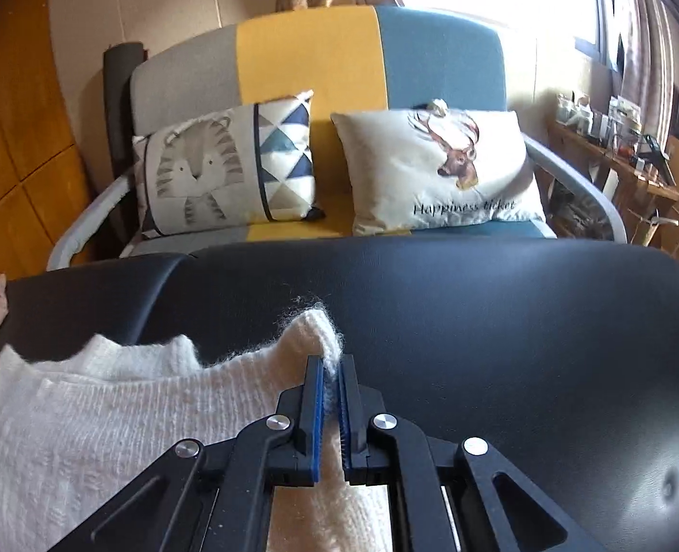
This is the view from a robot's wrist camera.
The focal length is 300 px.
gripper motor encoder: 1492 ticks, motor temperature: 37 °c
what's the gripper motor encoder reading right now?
the gripper motor encoder reads 1492 ticks.

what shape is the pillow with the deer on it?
it's roughly rectangular with puffy sides.

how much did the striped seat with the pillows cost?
can't tell from the photo

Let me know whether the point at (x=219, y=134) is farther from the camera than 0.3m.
Yes

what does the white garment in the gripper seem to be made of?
it looks like a soft, fuzzy knitted yarn.

